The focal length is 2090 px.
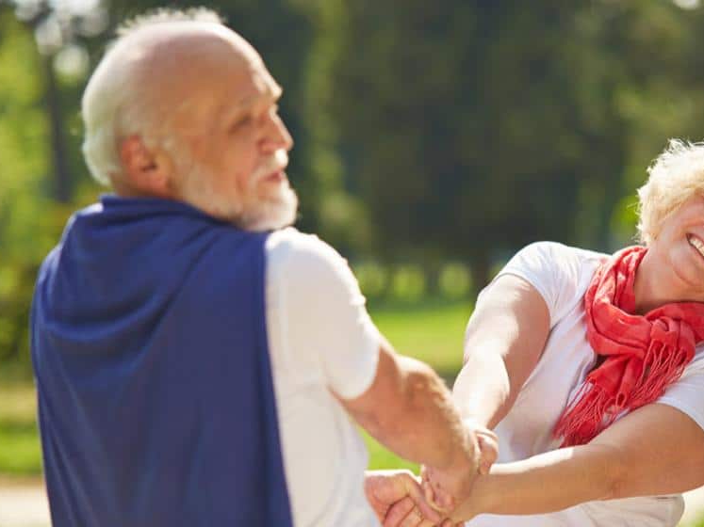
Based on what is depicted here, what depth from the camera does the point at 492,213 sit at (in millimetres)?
39793

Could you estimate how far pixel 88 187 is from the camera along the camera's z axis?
22.4m

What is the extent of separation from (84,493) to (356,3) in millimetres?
38813

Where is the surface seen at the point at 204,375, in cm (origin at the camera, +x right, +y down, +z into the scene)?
(-25, 19, 347)

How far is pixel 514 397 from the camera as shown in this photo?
5.38 metres

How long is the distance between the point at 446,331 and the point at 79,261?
49805 mm

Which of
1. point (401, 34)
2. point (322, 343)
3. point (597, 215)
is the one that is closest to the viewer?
point (322, 343)

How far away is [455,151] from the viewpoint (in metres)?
40.6

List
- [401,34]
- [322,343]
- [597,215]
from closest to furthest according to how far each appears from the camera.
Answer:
[322,343] < [401,34] < [597,215]

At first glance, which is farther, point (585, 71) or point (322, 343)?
point (585, 71)

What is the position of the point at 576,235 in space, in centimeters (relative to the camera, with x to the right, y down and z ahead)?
(461, -57, 4283)

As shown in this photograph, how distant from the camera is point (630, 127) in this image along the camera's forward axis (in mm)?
42317

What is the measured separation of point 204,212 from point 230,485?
480 millimetres

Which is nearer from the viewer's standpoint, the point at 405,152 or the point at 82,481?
the point at 82,481

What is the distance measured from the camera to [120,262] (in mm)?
3554

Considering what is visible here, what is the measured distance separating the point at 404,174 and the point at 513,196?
2.31 m

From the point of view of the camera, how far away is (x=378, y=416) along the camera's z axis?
3.65m

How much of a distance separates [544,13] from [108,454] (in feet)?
124

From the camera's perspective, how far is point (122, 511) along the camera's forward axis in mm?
3649

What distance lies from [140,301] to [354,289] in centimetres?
36

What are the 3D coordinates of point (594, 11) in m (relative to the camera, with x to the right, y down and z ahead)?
(4.94, -5.14, 42.48)

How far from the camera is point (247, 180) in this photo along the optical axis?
3.63m
